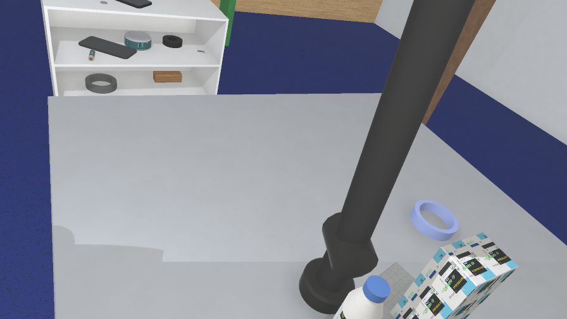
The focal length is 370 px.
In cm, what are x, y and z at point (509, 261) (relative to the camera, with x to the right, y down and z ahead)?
(30.9, 14.0, 50.9)

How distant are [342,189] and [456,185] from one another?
13.21 inches

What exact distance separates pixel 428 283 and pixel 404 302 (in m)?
0.063

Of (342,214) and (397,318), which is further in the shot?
(397,318)

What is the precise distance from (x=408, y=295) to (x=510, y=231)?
43.9 centimetres

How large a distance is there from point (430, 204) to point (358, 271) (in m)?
0.382

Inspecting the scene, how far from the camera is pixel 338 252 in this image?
1.613 ft

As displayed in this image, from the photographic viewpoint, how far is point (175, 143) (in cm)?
79.7

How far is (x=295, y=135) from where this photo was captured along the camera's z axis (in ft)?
3.085

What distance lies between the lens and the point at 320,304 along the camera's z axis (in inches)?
21.72

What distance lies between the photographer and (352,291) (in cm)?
47.8

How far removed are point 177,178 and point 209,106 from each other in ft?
0.944

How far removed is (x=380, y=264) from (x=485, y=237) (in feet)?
0.639

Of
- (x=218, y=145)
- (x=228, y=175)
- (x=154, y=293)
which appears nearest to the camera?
(x=154, y=293)

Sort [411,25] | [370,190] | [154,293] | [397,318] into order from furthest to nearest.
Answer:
[397,318]
[154,293]
[370,190]
[411,25]

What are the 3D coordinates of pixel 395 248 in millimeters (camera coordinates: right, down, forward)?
(215, 171, 715)

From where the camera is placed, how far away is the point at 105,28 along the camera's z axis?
130.1cm

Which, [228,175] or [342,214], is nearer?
[342,214]

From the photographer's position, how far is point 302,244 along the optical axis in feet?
2.180

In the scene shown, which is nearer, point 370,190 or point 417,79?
point 417,79

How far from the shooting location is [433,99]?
227.7 cm

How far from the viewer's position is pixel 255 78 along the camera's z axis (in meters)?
2.782

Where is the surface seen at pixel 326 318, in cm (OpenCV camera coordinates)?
(6.5, 23.9, 56.2)
